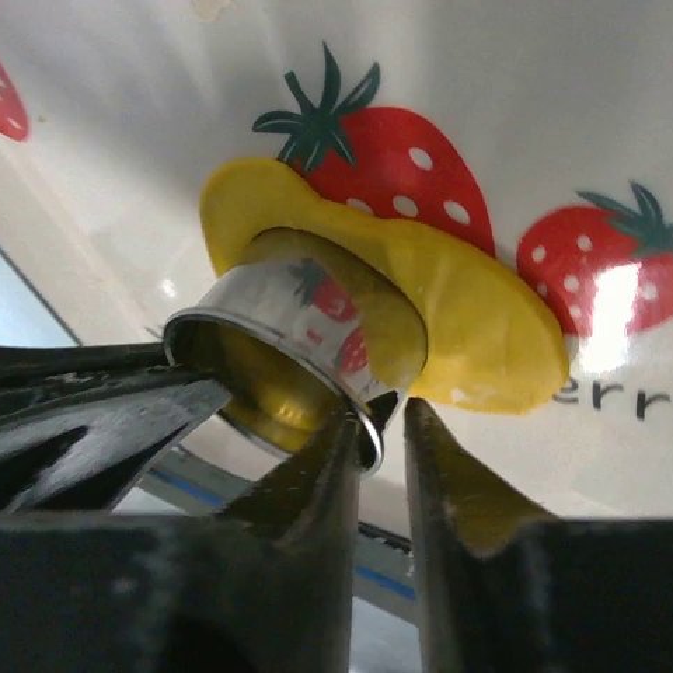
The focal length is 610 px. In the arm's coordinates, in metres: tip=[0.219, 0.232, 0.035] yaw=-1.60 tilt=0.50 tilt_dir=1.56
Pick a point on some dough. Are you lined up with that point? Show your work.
Dough: at (476, 324)
Where the gripper would land: (411, 363)
Offset right in the image ≈ 0.014 m
Offset up in the image ≈ 0.022 m
Image right, in the arm's axes = (cos(yaw), sin(yaw)) = (cos(-1.60), sin(-1.60)) = (-0.029, -1.000)
Image up, in the arm's axes = (-sin(yaw), cos(yaw)) = (1.000, -0.029)
Move = offset right · image right + offset up · image up = 0.014 · (-0.029, -1.000) + 0.022 · (1.000, -0.029) = (0.022, -0.015) m
Target = tip + move = (0.219, 0.232) + (0.022, -0.015) = (0.241, 0.217) m
Distance to move = √(0.022² + (-0.015)²) = 0.027 m
Lined up (within 0.02 m)? 0.027 ≥ 0.02, so no
